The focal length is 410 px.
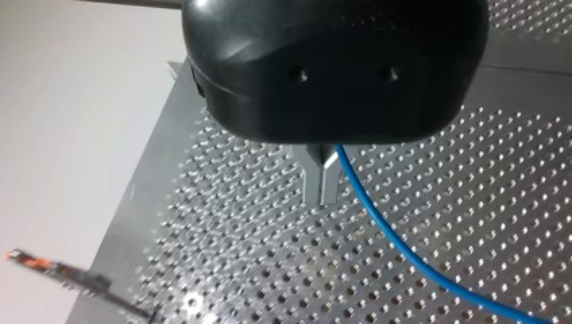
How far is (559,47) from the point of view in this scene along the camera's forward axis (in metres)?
0.49

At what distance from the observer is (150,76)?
0.56 metres

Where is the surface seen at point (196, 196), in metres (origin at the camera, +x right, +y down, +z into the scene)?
(-0.099, 0.023, 0.432)

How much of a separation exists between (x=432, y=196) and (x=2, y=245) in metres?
0.46

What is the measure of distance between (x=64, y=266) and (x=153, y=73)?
37.8 centimetres

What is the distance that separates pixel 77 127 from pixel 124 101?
65mm

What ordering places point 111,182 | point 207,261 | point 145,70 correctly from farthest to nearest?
point 145,70 → point 111,182 → point 207,261

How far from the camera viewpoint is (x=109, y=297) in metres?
0.31

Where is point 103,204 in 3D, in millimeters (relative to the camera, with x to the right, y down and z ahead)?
(-207, 33, 456)

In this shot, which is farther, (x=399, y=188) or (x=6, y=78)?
(x=6, y=78)

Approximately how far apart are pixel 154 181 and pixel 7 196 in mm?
181

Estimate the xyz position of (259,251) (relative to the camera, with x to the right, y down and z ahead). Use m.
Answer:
(-0.030, 0.074, 0.396)

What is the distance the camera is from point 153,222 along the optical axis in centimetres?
42.1

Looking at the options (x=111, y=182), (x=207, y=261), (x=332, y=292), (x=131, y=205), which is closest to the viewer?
(x=332, y=292)

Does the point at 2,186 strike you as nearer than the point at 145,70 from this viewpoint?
Yes

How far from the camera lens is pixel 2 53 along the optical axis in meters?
0.60

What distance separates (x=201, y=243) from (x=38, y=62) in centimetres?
39.8

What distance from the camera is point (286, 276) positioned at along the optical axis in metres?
0.38

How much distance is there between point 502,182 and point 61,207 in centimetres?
47.0

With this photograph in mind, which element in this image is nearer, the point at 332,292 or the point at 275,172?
the point at 332,292

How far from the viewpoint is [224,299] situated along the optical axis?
1.237 feet

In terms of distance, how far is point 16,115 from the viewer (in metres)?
0.54

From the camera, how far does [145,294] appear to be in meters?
0.39
